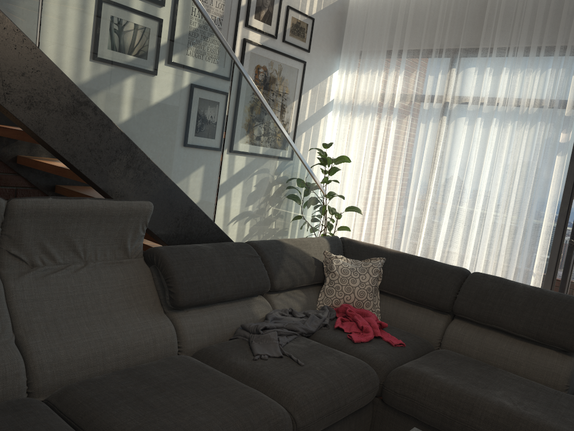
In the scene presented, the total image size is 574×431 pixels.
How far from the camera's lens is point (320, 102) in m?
5.28

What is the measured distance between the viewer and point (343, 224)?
525 centimetres

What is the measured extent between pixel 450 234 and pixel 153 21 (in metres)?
3.26

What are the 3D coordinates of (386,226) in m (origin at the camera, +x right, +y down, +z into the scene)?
(1.01, 0.11, 5.04)

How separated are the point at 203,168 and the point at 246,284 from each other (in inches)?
27.2

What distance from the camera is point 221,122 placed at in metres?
2.78

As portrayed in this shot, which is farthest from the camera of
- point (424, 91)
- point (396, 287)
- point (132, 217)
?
point (424, 91)

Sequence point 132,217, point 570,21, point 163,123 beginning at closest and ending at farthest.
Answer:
point 132,217 → point 163,123 → point 570,21

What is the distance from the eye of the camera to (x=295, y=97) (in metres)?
4.94

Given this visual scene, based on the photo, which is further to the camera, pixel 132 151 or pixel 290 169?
pixel 290 169

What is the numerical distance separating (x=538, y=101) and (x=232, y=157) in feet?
9.09

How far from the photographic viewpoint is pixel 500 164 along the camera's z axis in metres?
4.26

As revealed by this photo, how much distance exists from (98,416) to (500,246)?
12.3 ft

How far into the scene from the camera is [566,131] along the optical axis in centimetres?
391

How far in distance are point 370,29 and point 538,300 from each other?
11.1 ft

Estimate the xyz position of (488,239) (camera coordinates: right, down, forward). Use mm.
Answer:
(1767, 209, 4358)

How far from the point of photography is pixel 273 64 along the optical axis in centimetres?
461

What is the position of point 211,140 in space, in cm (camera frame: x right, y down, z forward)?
(-42, -41, 275)

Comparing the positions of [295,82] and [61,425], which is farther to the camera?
[295,82]

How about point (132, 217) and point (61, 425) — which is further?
point (132, 217)

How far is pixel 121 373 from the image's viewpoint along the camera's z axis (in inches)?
72.9

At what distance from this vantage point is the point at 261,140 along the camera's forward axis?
10.00ft

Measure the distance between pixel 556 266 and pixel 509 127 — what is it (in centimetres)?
124
